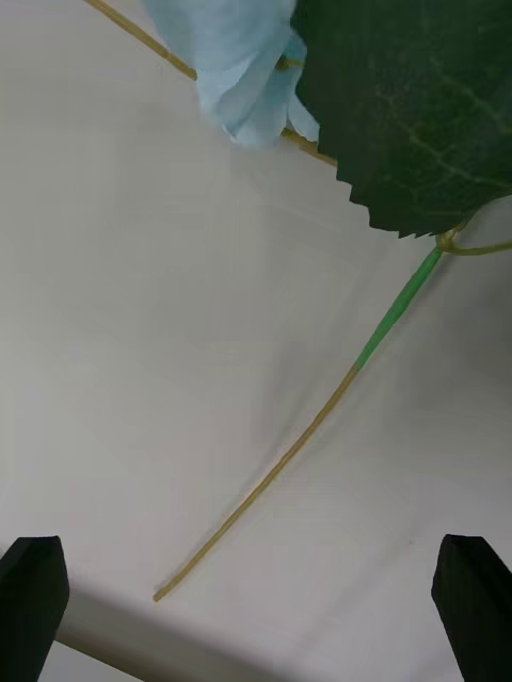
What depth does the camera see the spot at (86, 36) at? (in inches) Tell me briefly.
In camera coordinates, the spot at (86, 36) has a depth of 6 in.

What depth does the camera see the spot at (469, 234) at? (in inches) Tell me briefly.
In camera coordinates, the spot at (469, 234) has a depth of 5 in.

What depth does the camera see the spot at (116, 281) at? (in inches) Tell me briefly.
In camera coordinates, the spot at (116, 281) has a depth of 7 in.

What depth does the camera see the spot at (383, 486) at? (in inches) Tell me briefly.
In camera coordinates, the spot at (383, 486) has a depth of 6 in.

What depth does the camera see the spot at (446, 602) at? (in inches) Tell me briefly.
In camera coordinates, the spot at (446, 602) has a depth of 4 in.

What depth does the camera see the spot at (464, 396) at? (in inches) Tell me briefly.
In camera coordinates, the spot at (464, 396) has a depth of 6 in.

